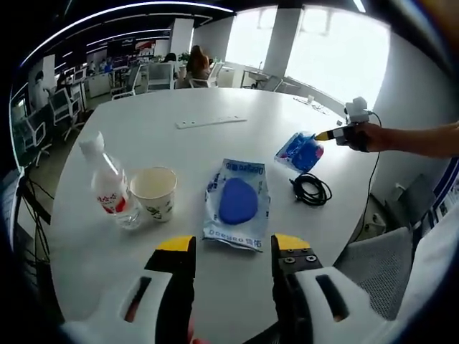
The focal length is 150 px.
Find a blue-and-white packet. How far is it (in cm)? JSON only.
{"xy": [246, 236], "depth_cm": 24.0}
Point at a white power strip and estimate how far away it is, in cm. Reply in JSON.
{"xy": [183, 125], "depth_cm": 49.3}
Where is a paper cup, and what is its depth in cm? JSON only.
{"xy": [153, 184], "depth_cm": 22.2}
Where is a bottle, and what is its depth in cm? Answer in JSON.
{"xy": [109, 184], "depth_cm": 13.7}
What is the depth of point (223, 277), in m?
0.187
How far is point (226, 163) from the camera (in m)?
0.356
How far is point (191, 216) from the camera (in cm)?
25.7
